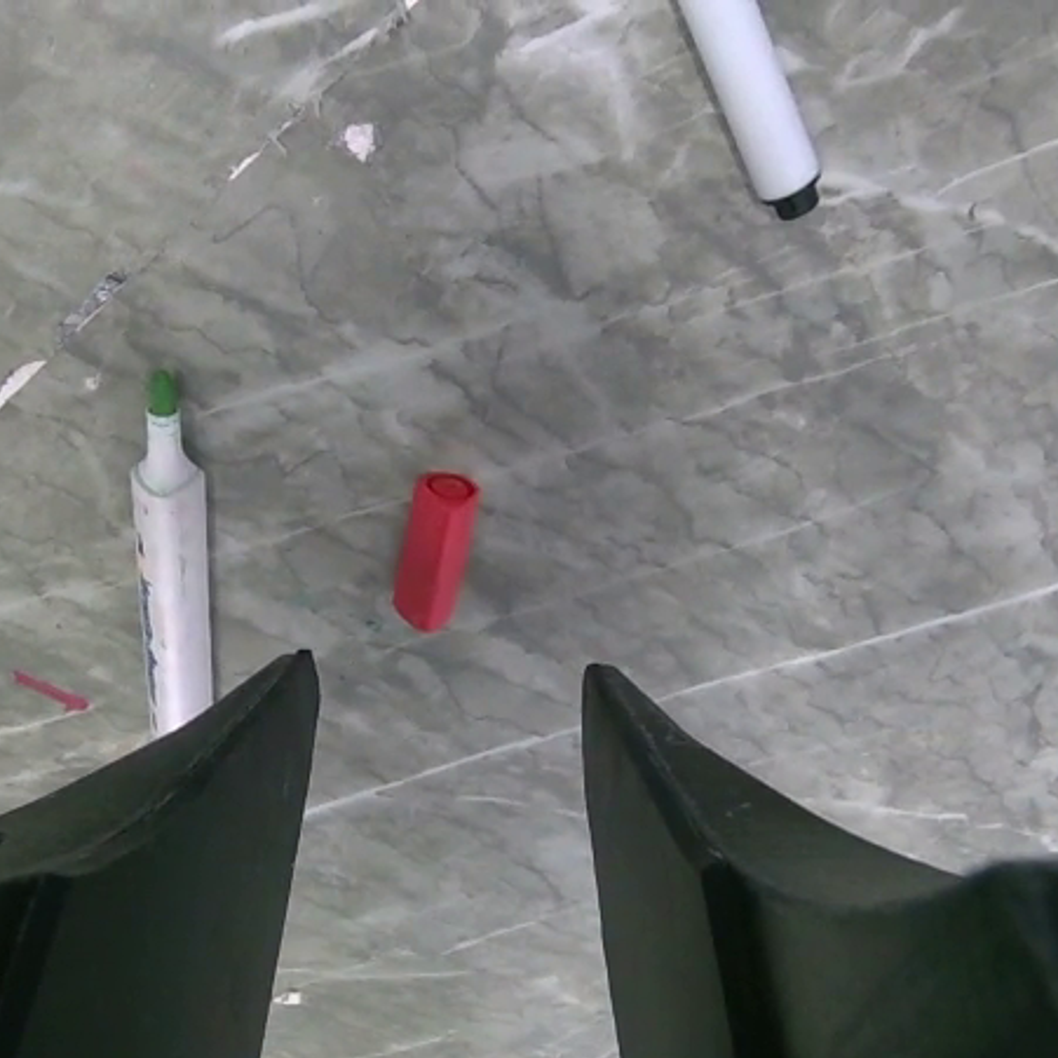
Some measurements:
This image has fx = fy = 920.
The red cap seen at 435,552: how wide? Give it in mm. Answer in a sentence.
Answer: A gripper closing on the red cap seen at 435,552 needs an opening of about 13 mm.
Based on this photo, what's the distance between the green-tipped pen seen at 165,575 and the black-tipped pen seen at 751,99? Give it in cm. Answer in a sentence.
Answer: The green-tipped pen seen at 165,575 and the black-tipped pen seen at 751,99 sit about 12.6 cm from each other.
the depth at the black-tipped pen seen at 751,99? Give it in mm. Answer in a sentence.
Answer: The black-tipped pen seen at 751,99 appears at a camera distance of 136 mm.
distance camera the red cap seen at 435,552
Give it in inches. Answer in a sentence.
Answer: The distance between the lens and the red cap seen at 435,552 is 7.0 in.
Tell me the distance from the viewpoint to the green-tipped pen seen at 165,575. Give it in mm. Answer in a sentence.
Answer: Looking through the camera, the green-tipped pen seen at 165,575 is about 169 mm away.
